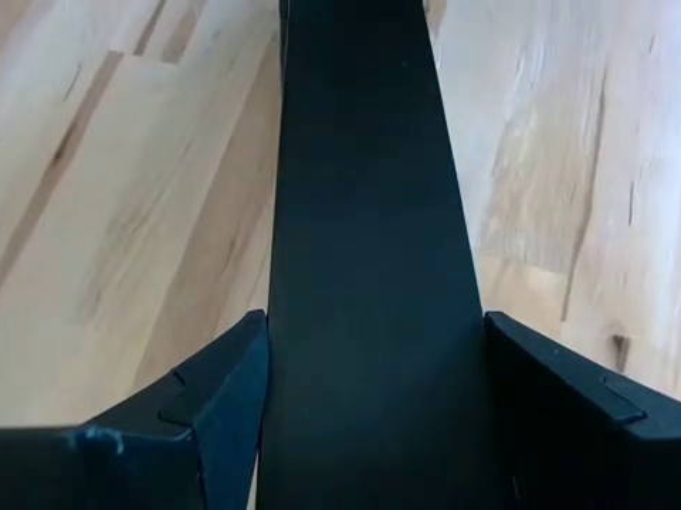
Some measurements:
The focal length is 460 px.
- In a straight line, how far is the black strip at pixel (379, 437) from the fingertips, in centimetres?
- approx. 2.9 centimetres
